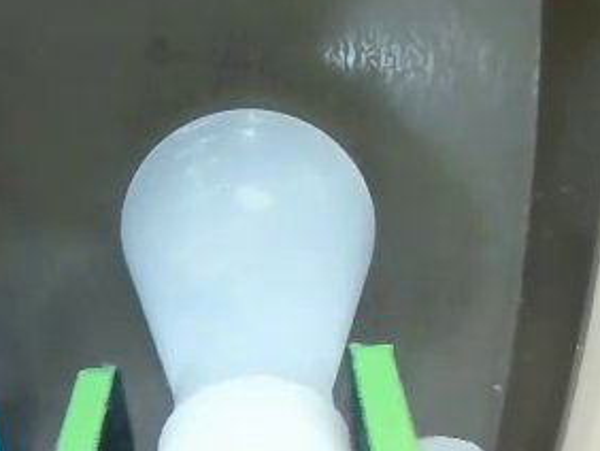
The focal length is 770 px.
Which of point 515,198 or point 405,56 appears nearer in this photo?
point 405,56

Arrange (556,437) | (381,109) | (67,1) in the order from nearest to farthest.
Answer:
(67,1) < (381,109) < (556,437)

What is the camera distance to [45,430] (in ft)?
0.971

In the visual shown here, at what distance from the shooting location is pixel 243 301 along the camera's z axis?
6.57 inches

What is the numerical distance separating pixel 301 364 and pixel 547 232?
0.151 metres

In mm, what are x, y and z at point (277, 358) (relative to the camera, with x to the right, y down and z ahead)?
(-4, 26, 150)

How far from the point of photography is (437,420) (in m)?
0.306

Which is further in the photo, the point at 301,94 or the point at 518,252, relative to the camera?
the point at 518,252

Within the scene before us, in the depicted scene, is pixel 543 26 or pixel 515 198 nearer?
pixel 543 26

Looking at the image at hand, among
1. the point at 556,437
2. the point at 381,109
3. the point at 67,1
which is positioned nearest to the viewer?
the point at 67,1

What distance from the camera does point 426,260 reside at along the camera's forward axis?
0.278m

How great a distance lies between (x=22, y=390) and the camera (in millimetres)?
288

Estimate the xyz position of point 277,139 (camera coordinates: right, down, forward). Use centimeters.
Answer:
(-0.6, -2.6, 23.3)

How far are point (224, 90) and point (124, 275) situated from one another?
76 millimetres

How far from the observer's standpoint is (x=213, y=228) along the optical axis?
0.193 m

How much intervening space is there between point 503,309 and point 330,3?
0.430 feet

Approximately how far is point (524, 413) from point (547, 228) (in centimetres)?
7.8

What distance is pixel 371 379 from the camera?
0.440ft

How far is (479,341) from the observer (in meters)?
0.293

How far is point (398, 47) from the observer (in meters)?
0.249

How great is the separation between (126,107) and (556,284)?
0.535 feet

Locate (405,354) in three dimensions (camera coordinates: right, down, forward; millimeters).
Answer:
(41, 49, 292)

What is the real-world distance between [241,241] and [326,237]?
0.027 meters
